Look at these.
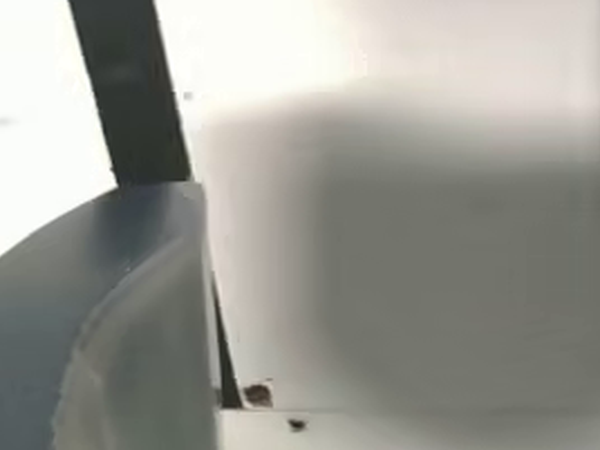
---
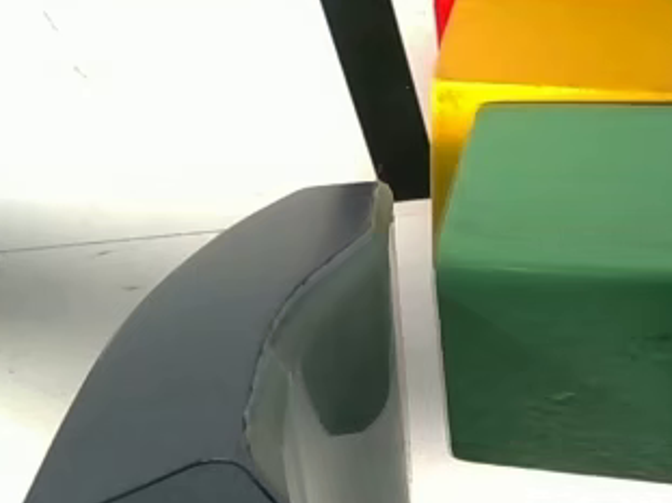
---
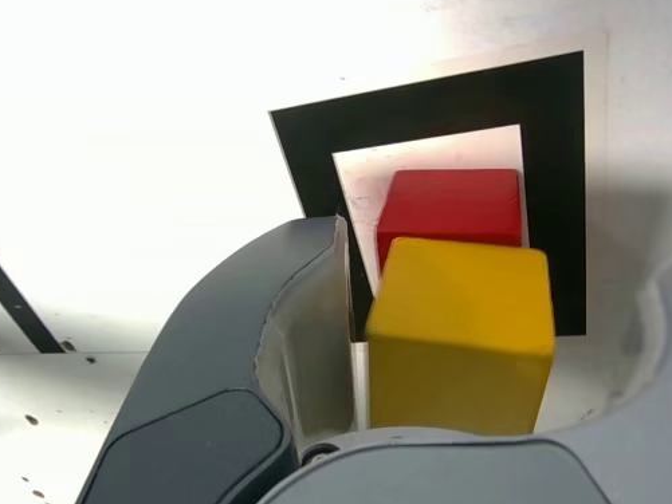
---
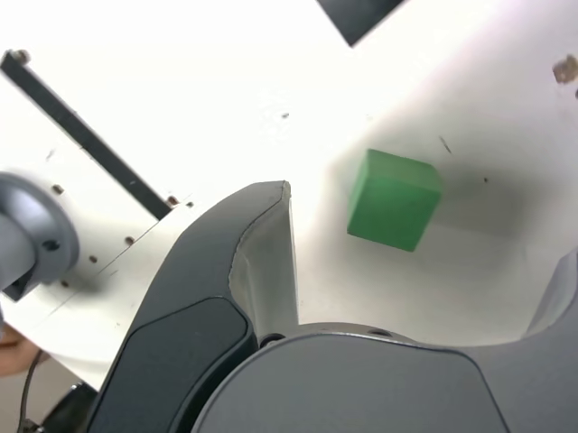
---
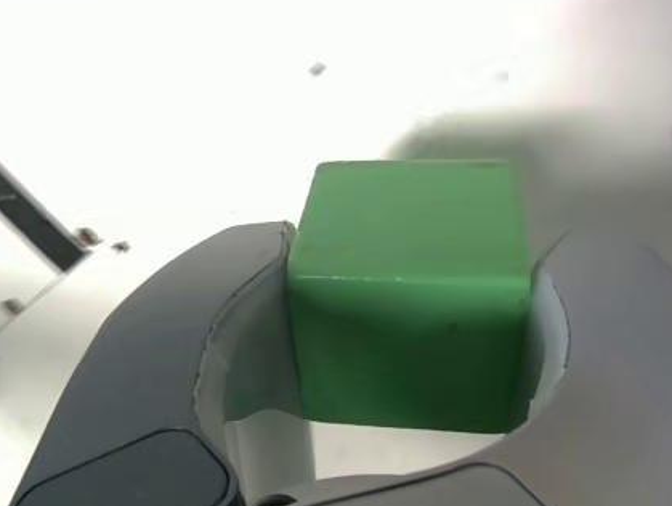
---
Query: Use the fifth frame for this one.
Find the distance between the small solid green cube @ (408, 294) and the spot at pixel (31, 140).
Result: 16.5 cm
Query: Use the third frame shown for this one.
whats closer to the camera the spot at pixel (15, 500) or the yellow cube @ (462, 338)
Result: the yellow cube @ (462, 338)
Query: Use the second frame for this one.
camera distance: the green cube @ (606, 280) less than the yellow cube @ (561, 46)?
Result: yes
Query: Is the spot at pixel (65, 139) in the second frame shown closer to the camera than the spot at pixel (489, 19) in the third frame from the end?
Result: no
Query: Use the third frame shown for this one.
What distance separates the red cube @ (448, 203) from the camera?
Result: 15.6 cm
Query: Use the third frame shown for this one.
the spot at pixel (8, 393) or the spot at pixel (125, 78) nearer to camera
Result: the spot at pixel (125, 78)
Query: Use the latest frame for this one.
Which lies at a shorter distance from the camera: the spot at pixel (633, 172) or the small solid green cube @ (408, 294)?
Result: the small solid green cube @ (408, 294)
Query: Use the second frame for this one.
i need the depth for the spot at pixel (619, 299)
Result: 9.7 cm
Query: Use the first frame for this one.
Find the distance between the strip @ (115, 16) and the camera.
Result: 19.4 cm
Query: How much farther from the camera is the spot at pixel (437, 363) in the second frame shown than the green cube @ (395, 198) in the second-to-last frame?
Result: 10.6 cm
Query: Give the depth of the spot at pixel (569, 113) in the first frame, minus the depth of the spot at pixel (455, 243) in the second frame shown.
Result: 9.1 cm
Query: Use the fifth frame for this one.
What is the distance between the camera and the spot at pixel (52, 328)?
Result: 26.0 cm
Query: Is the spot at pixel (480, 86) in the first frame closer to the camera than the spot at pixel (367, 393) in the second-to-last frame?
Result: no
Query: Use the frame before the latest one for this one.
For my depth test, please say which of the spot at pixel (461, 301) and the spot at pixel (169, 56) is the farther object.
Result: the spot at pixel (461, 301)
